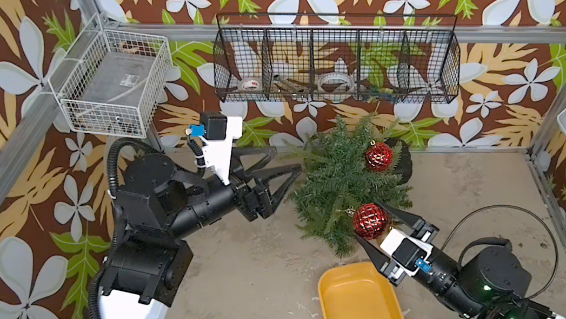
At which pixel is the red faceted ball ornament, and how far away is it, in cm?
(379, 157), 72.5 cm
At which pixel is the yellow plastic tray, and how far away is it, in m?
(353, 298), 0.916 m
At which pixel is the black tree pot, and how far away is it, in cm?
(405, 167), 111.0 cm
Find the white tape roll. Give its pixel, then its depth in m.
(332, 80), 1.005 m
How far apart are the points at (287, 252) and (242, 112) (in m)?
0.443
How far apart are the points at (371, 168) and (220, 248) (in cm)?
49.1
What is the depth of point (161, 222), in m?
0.461
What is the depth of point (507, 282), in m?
0.471
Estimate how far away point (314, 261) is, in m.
0.990
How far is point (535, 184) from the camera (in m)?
1.162
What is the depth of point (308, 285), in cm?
95.2
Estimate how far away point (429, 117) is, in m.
1.190
